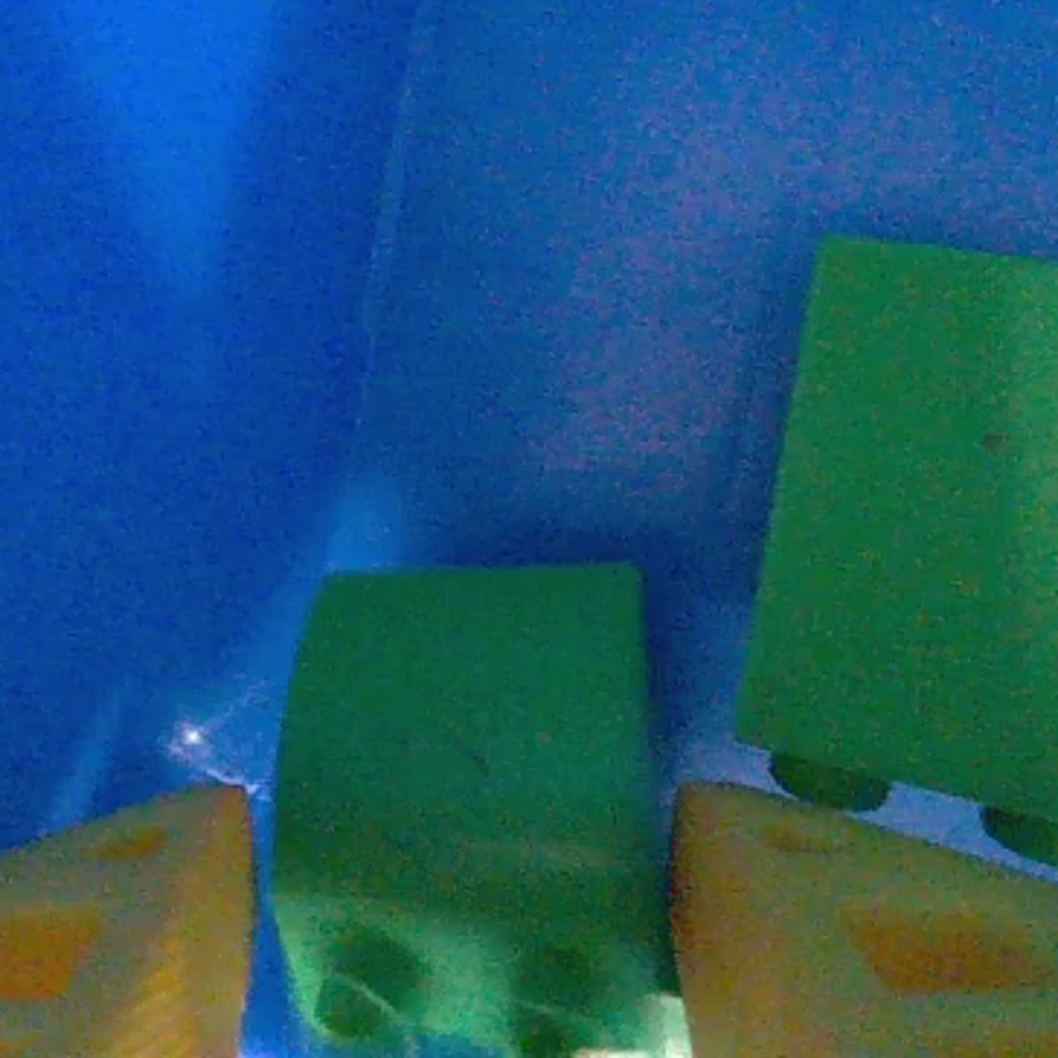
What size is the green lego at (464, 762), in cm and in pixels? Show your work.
Actual size ≈ 3.9 cm
Edge pixels: (459, 570), (472, 1046)
Apparent size = √((472 − 459)² + (1046 − 570)²) = 476 px
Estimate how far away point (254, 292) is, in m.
0.102
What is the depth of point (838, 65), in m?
0.107
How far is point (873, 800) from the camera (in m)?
0.088
